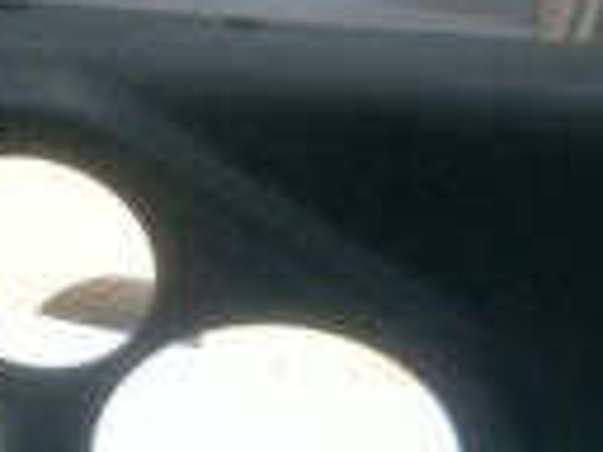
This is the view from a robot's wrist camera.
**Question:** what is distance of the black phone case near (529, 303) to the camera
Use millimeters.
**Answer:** 70

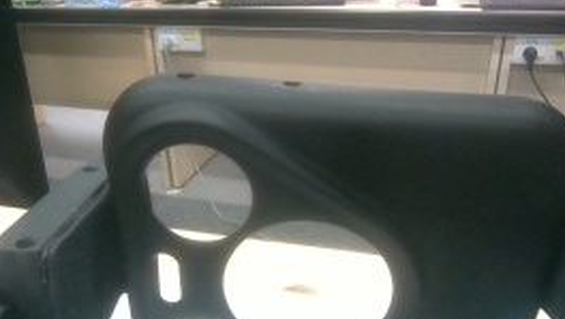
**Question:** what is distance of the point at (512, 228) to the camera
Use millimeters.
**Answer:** 80

